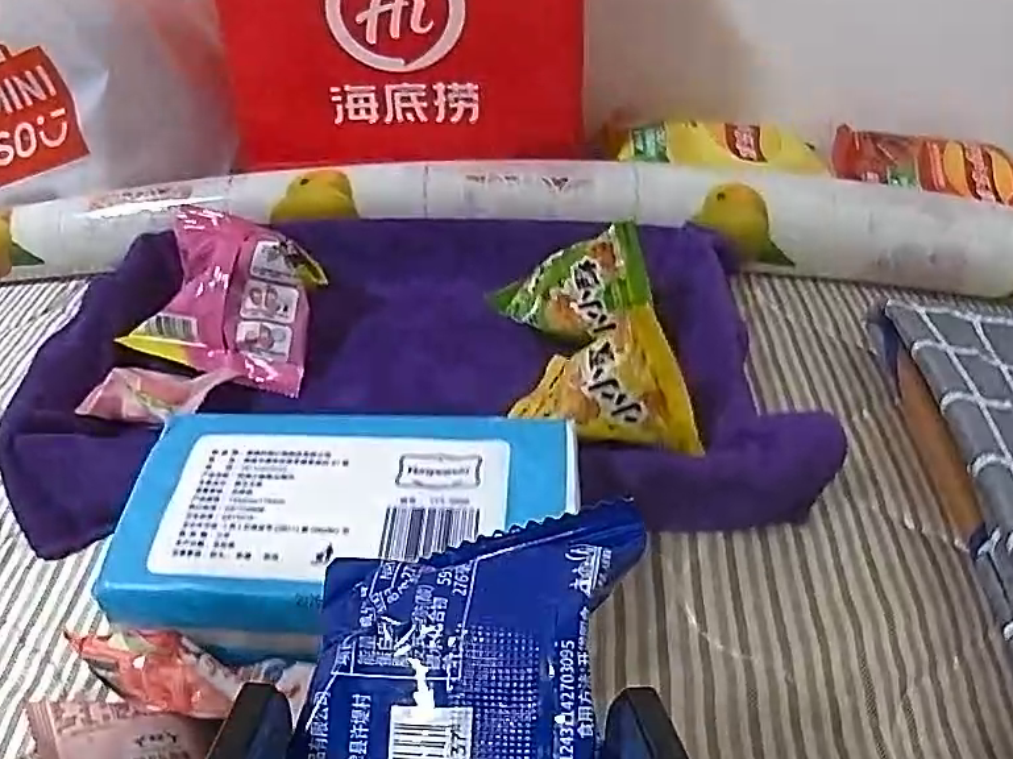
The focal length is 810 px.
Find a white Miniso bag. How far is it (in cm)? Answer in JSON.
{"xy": [28, 53], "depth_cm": 41.2}
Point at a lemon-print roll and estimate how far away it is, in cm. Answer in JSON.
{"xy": [501, 194], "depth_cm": 44.7}
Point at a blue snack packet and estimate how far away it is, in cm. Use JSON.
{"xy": [457, 697], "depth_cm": 11.1}
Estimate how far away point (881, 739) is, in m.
0.253
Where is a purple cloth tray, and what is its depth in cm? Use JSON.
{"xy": [420, 366], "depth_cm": 40.7}
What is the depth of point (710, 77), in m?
0.534
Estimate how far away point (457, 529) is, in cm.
25.3
